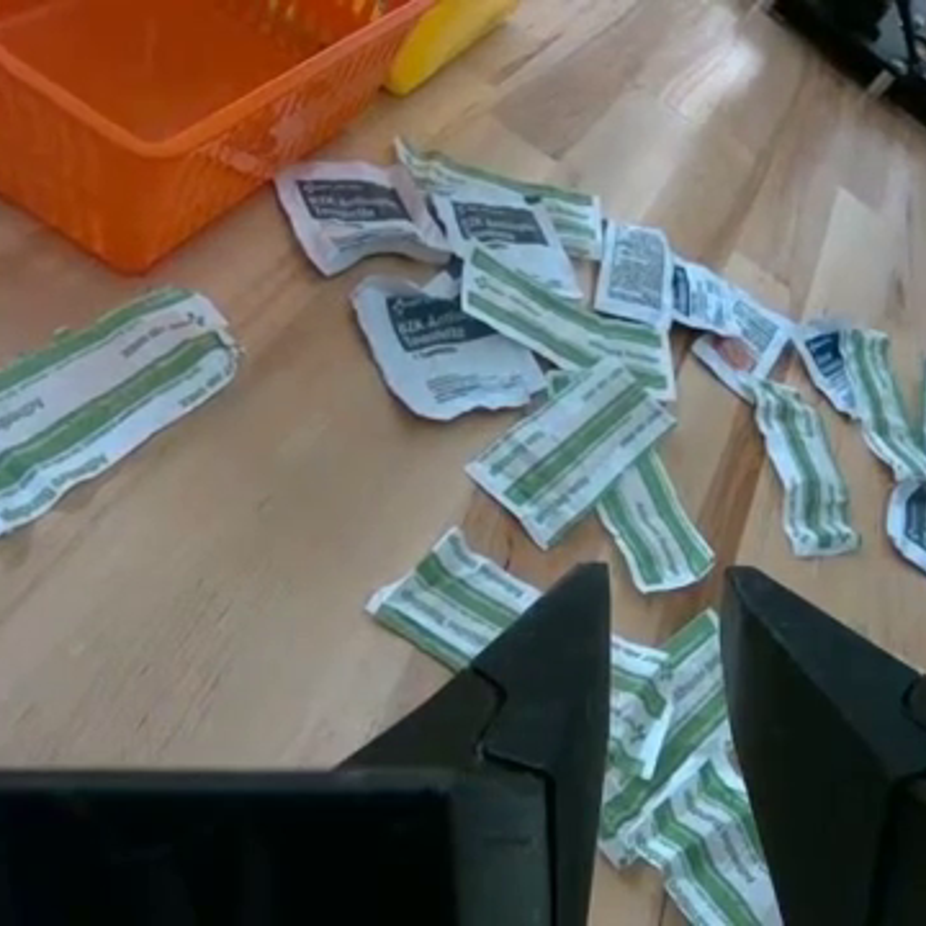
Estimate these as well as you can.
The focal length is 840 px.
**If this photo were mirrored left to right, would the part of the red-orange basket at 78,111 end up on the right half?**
yes

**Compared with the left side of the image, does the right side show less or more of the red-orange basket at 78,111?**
less

